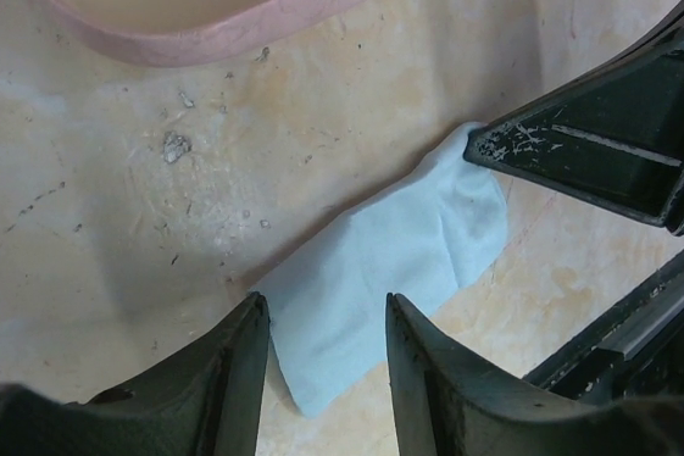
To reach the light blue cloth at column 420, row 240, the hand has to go right.
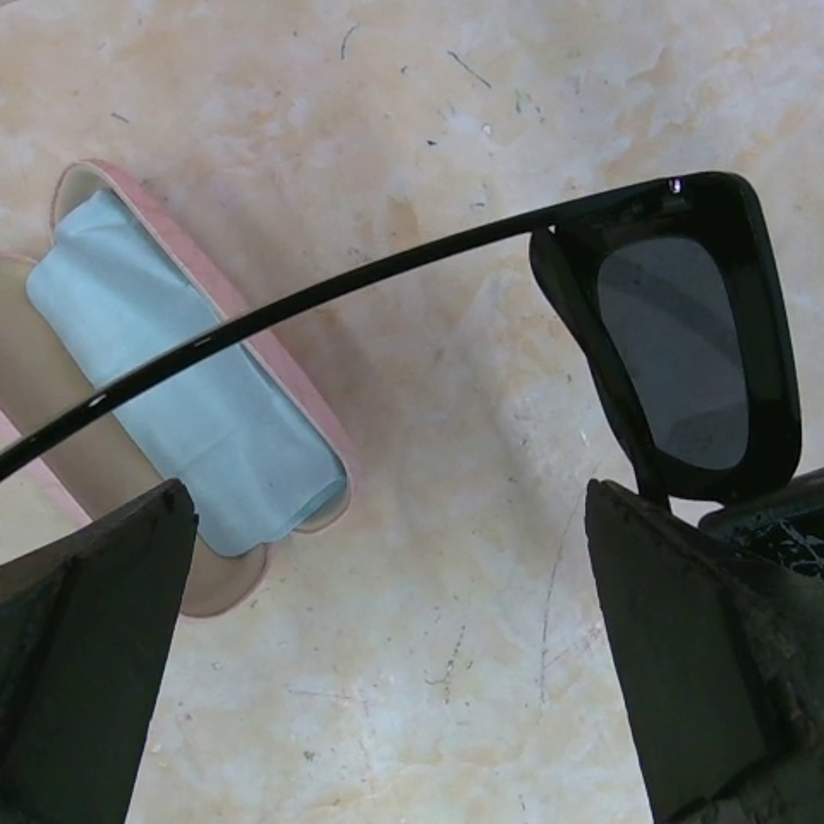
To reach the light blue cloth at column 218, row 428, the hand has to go left.
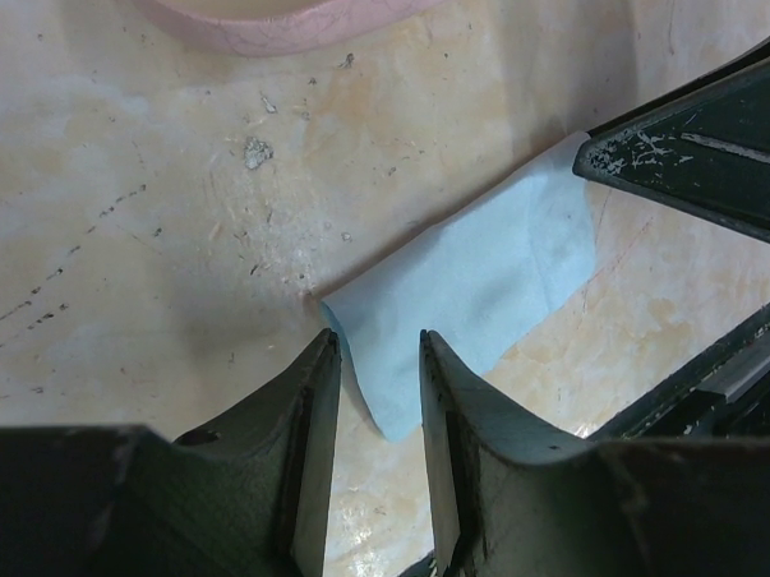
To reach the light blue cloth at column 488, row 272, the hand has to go right.
